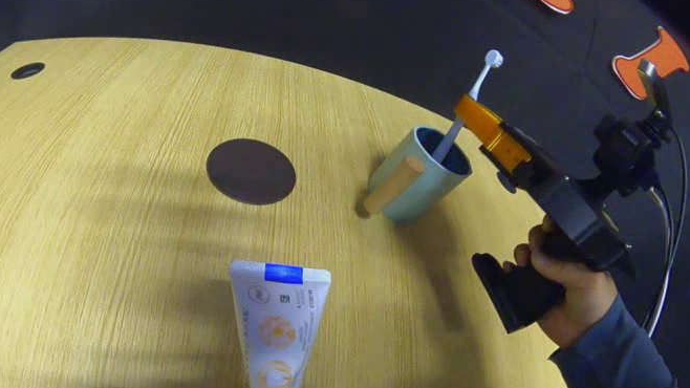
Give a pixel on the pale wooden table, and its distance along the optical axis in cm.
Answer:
[15, 303], 13.0 cm

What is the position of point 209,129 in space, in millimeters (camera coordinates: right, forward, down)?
(-135, 321, -82)

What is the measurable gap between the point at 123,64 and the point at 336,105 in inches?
11.87

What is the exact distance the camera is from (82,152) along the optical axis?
236mm

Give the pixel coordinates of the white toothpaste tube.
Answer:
[277, 329]

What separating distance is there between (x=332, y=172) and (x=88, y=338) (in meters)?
0.286

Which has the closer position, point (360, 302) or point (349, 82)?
point (360, 302)

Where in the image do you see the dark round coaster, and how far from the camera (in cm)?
(251, 171), 30.4 cm

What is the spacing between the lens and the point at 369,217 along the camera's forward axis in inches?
13.20

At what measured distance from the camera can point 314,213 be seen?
11.99 inches

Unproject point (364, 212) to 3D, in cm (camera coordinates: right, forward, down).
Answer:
(2.0, 33.7, 2.0)

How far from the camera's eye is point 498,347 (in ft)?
1.019

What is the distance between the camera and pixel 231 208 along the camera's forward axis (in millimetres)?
267

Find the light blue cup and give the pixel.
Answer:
(432, 176)

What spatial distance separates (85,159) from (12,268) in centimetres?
13.2

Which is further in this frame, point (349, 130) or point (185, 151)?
point (349, 130)

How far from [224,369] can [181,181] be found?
18.1 centimetres

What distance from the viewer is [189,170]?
27.5 cm

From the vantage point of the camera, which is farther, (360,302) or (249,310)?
(360,302)

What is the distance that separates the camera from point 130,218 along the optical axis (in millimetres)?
218

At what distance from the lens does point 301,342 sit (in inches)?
4.87
